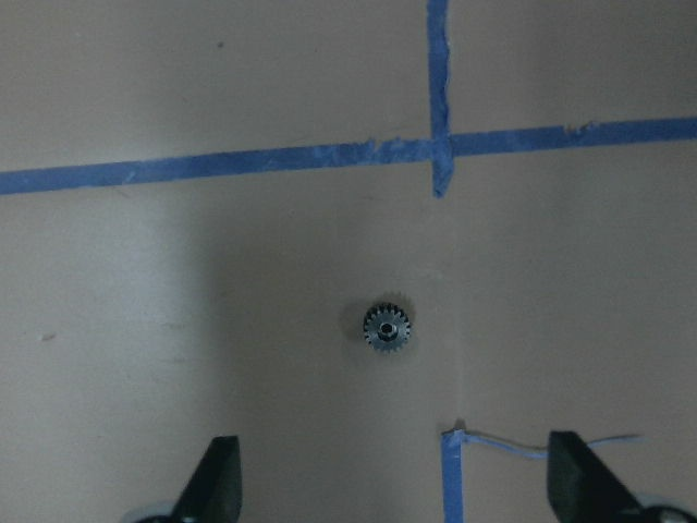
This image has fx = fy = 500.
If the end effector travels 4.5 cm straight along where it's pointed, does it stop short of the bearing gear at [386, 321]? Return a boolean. True
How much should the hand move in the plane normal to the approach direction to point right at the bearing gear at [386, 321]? 0.3 cm right / 2.2 cm up
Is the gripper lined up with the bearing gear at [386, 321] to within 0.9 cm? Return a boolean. False
